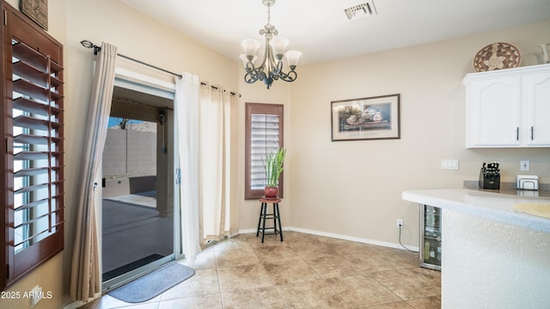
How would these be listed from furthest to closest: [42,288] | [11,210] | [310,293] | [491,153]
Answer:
[491,153] → [310,293] → [42,288] → [11,210]

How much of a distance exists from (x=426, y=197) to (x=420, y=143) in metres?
2.18

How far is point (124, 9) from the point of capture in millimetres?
2340

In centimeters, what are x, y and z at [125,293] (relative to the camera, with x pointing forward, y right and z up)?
(218, -135, -126)

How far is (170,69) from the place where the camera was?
2.78 meters

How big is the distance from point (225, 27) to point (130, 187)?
2.30m

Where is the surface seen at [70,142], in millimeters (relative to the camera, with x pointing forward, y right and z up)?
(1954, -1647, 101)

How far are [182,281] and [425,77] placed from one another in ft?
12.4

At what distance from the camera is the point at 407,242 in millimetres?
3264

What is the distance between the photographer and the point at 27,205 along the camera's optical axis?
149 cm

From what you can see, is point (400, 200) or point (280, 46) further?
point (400, 200)

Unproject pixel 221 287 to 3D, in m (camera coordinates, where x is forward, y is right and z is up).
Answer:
(2.32, -0.51, -1.28)

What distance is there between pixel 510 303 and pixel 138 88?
3.21m

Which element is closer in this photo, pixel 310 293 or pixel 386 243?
pixel 310 293

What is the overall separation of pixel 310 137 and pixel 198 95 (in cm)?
185

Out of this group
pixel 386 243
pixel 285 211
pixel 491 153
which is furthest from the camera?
pixel 285 211

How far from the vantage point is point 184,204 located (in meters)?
2.78

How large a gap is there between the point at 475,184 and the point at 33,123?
13.9ft

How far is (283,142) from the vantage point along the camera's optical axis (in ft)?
13.0

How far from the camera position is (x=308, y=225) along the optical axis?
3.93m

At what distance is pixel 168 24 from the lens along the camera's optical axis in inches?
108

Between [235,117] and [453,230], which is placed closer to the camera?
[453,230]

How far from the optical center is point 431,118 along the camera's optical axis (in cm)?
315
